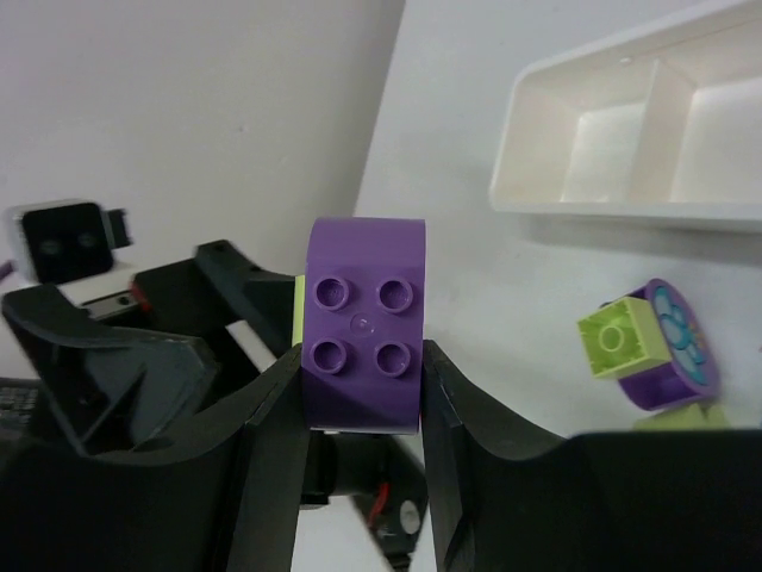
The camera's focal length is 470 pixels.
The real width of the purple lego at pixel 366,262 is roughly 3.1 centimeters.
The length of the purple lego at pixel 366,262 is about 5.8 centimeters.
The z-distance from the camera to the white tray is 31.6 centimeters.
